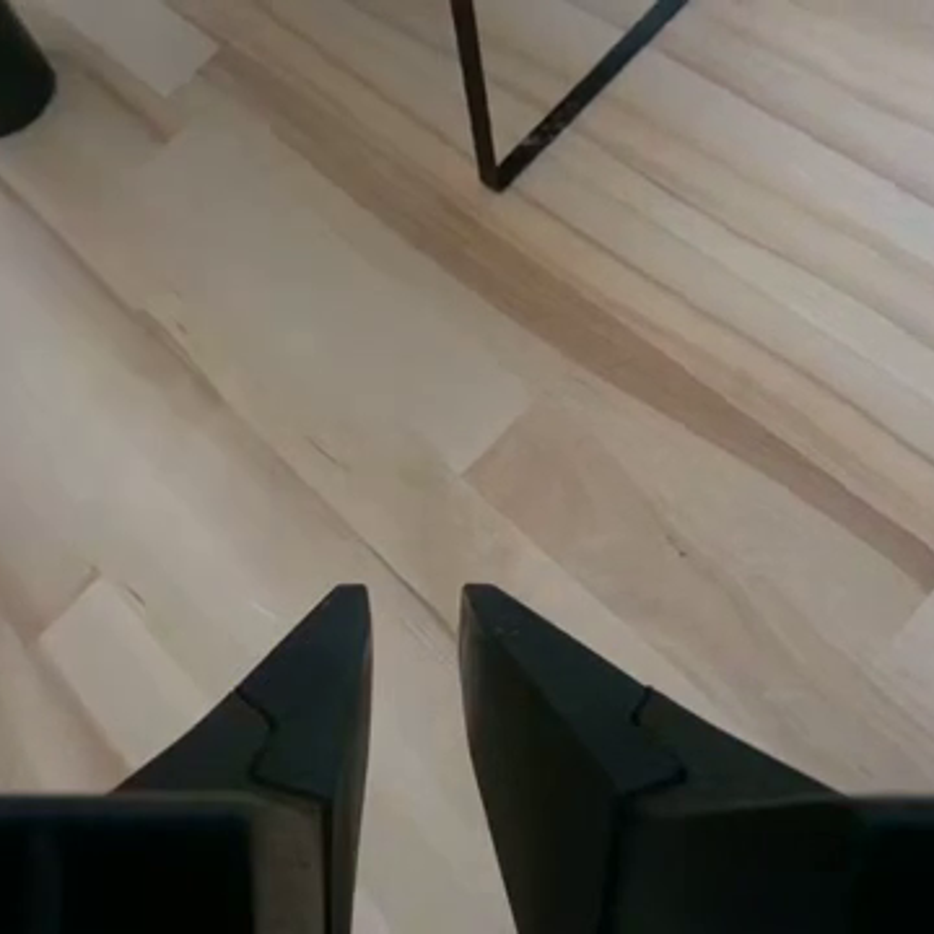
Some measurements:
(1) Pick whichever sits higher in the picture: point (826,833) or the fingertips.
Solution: The fingertips.
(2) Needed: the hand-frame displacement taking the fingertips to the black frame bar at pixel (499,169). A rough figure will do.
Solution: Right: 2 in, then up: 2 in, then forward: 13 in.
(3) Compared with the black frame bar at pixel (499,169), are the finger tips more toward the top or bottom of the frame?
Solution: Bottom.
